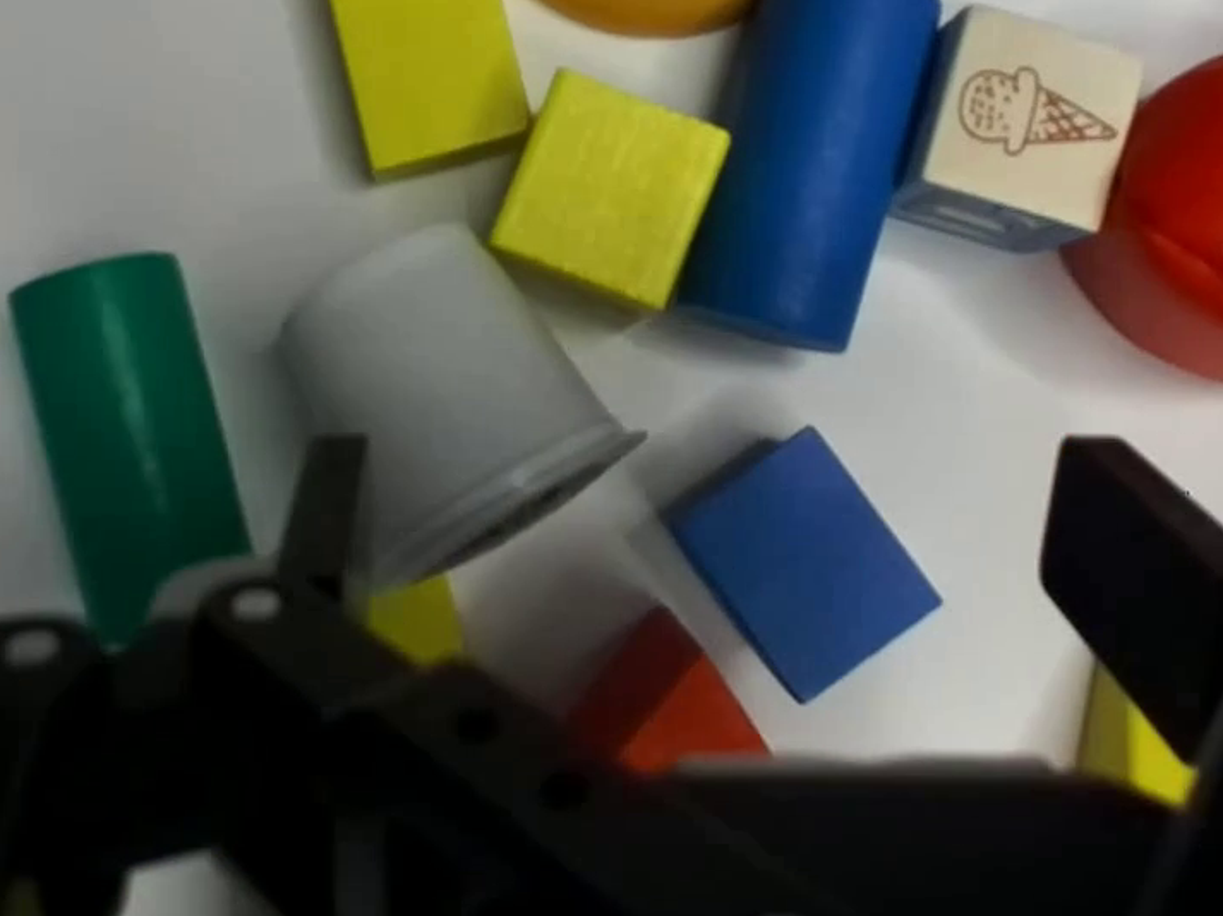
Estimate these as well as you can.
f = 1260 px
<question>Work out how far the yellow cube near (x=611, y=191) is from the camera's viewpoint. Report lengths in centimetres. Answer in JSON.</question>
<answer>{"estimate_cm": 21}</answer>
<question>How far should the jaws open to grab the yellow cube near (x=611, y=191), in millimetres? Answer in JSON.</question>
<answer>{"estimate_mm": 32}</answer>
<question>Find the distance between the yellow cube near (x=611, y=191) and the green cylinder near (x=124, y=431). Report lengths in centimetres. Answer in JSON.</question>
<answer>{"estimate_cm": 9}</answer>
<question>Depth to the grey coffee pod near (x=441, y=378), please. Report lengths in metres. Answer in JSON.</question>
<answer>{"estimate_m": 0.18}</answer>
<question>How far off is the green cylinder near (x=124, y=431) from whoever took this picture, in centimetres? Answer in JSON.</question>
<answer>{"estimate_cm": 20}</answer>
